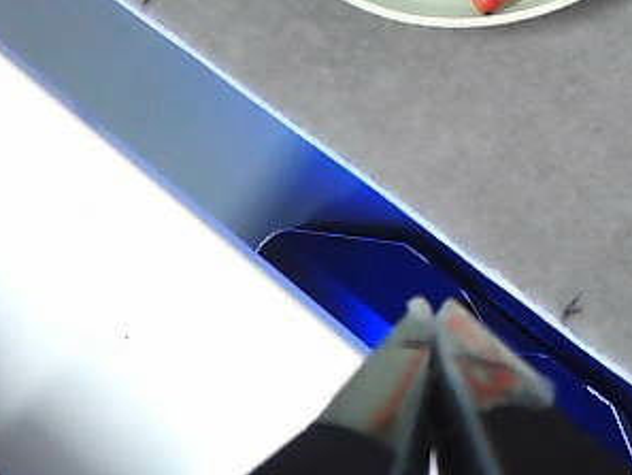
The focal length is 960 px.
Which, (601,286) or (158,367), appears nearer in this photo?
(601,286)

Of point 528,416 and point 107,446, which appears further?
point 107,446

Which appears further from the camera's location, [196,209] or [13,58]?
[13,58]

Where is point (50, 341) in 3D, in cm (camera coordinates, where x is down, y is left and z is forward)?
(4.1, 10.5, 40.7)

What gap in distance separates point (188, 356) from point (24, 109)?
0.429 ft

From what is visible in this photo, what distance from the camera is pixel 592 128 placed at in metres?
0.338

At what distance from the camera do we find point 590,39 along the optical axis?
34.2cm

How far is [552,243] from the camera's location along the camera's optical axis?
340 millimetres

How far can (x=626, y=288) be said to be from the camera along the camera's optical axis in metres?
0.329

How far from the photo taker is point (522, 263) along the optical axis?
0.343 meters

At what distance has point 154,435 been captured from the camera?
0.388 m

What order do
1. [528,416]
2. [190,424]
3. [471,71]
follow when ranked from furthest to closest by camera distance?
[190,424], [471,71], [528,416]

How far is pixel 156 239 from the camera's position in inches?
15.56

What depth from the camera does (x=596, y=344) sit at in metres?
0.331

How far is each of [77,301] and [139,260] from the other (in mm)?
30

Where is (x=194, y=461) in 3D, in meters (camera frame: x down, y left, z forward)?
(0.083, 0.045, 0.381)

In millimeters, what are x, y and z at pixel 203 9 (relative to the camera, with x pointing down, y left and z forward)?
(-94, 47, 399)

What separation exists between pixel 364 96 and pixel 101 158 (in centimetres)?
11.5

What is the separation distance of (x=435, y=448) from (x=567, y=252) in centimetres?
23.1

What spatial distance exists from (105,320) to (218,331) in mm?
49

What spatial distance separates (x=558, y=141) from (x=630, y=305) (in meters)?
0.064

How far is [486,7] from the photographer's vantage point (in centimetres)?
33.4

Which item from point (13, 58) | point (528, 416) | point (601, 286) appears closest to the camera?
point (528, 416)
